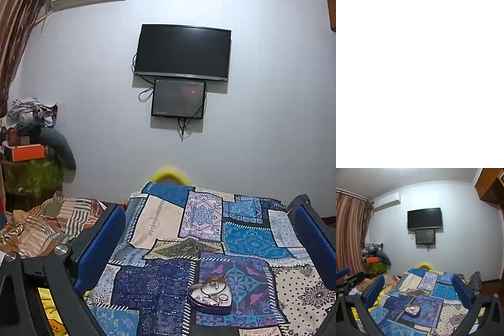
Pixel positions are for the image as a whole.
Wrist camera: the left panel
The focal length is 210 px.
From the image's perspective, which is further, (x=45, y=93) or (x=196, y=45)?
(x=45, y=93)

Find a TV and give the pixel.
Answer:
[182,52]

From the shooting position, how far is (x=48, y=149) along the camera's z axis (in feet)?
4.956

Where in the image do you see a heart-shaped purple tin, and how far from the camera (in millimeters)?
(208, 305), 367 millimeters

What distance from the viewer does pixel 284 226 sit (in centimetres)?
84.4

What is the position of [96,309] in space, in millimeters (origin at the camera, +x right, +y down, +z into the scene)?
(-199, 355, 419)

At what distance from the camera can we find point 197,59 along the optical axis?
1.441 m

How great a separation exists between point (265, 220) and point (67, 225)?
1.005 meters

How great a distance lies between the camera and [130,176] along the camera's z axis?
177.7cm

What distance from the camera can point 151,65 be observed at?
4.872ft

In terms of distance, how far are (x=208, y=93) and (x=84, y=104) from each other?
1.066 meters

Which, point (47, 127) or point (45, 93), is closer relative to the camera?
point (47, 127)

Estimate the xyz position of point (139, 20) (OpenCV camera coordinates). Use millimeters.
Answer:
(-310, -1242, 1470)

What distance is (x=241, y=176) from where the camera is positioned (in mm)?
1687

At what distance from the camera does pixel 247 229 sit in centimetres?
84.0

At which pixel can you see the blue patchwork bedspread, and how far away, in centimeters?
(243, 241), 76.4 centimeters

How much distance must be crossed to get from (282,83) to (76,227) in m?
1.831

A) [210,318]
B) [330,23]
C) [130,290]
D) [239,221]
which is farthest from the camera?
[330,23]

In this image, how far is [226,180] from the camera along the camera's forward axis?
1.707 metres

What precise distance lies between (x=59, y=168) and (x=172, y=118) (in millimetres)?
1114
